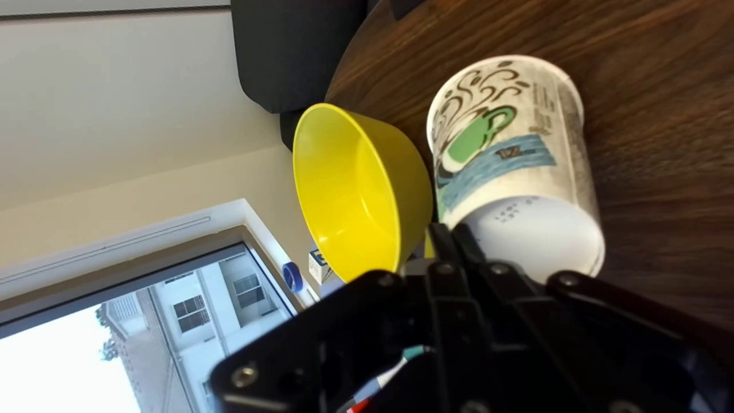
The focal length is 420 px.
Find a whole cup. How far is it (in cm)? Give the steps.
Position in the image: (506, 112)
Opposite edges: (435, 184), (588, 159)
Apparent size = √((588 − 435)² + (184 − 159)²) = 155 px
Real size ≈ 6.4 cm
Depth = focal length × real size / apparent size = 420 × 6.4 / 155 = 17.3 cm
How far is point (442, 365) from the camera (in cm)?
8.0
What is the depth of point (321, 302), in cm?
11.1
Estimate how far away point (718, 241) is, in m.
0.208
